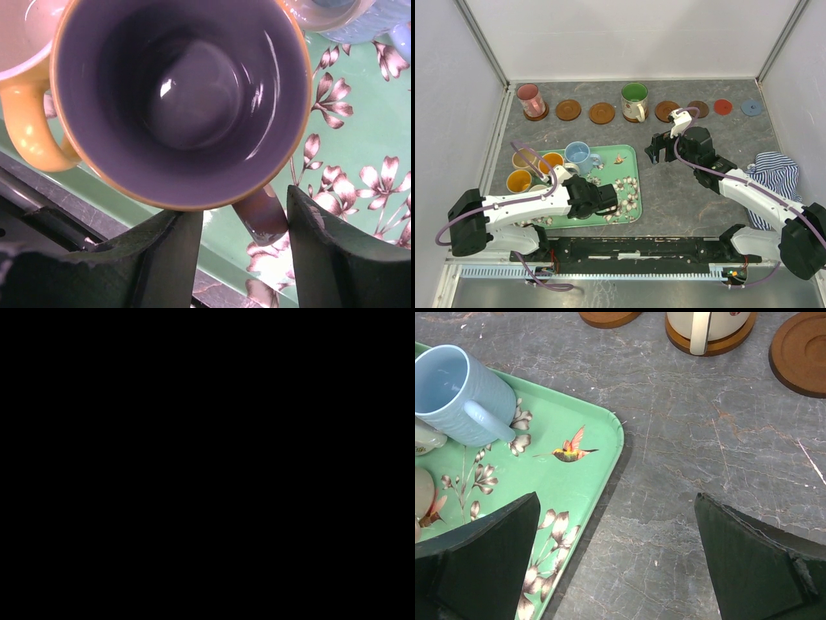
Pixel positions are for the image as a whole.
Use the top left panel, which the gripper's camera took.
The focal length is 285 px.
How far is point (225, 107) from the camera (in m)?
0.12
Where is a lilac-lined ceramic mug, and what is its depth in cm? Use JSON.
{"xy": [186, 98], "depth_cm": 11.5}
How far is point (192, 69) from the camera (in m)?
0.11
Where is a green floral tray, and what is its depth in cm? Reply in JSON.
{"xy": [410, 131], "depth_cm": 25.0}
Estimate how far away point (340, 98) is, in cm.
23.0
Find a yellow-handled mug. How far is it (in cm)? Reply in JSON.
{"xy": [27, 118], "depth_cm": 10.6}
